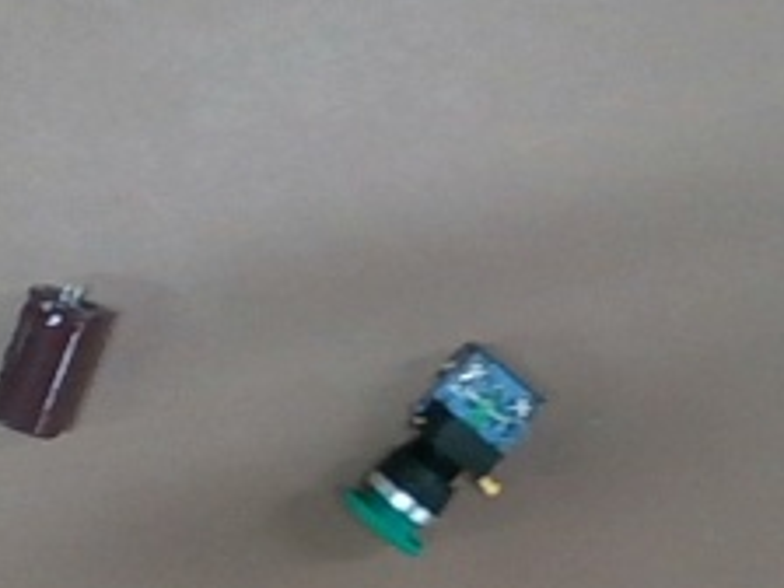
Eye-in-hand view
lens-to-dark little cylinder at (x=64, y=327) distance (cm):
49.4
true length of the dark little cylinder at (x=64, y=327) (cm):
5.7
width of the dark little cylinder at (x=64, y=327) (cm):
3.3
